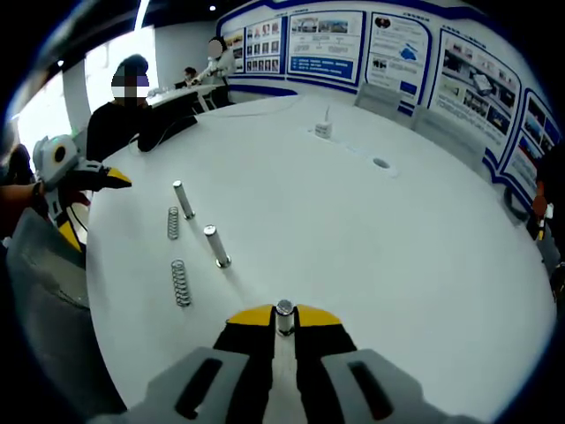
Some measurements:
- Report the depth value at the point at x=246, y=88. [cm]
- about 297.0 cm
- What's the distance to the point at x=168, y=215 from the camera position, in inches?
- about 9.2 in
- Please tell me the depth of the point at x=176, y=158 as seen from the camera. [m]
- about 0.362 m
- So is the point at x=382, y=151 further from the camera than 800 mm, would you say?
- nope
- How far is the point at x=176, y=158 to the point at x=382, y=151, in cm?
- about 51.8 cm
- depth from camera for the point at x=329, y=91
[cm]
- about 193.6 cm
